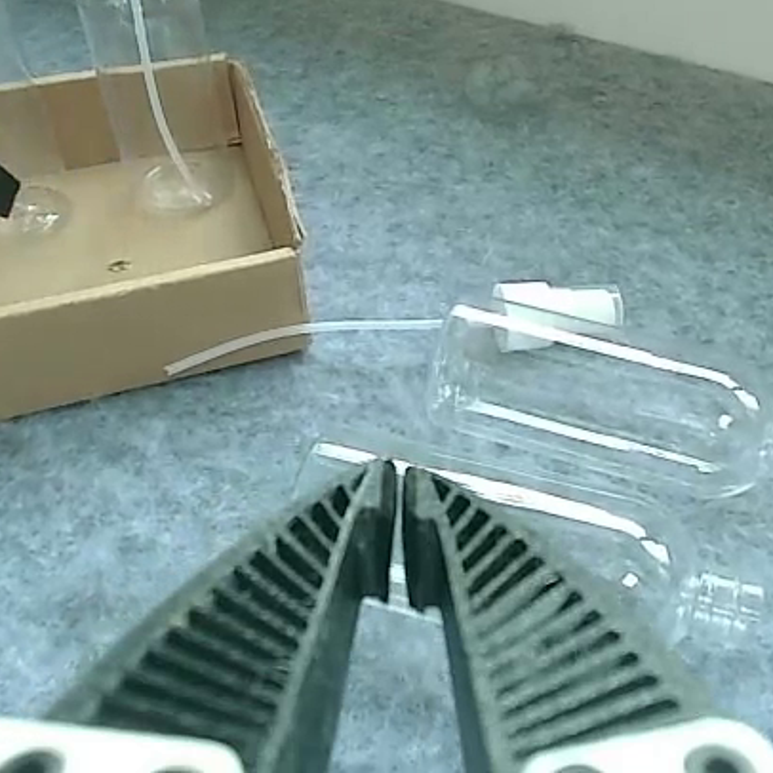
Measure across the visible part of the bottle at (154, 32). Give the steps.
Real size ≈ 4.0 cm
Edge pixels: (90, 46), (203, 22)
Apparent size = √((203 - 90)² + (46 - 22)²) = 116 px
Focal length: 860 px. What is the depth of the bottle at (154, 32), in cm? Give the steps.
Depth = focal length · real size / apparent size = 860 · 4.0 / 116 = 29.7 cm
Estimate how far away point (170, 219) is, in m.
0.339
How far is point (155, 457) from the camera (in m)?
0.252
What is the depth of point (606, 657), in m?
0.088
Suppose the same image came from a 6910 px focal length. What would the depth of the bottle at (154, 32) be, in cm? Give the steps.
Depth = focal length · real size / apparent size = 6910 · 4.0 / 116 = 238.3 cm
